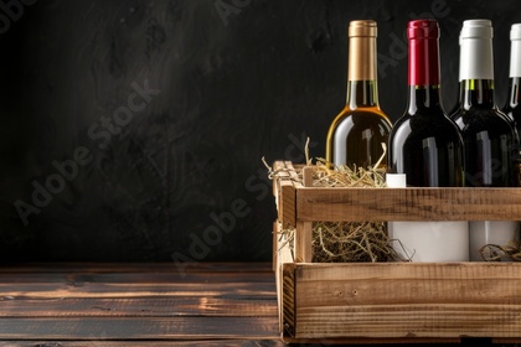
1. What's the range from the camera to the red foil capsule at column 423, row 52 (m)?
Maybe 1.252 m.
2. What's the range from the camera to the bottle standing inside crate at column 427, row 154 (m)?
Maybe 1.260 m.
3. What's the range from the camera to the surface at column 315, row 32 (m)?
Maybe 1.851 m.
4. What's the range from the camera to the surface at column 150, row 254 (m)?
Maybe 1.870 m.
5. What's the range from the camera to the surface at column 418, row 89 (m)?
Maybe 1.280 m.
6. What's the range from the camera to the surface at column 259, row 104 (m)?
Maybe 1.853 m.
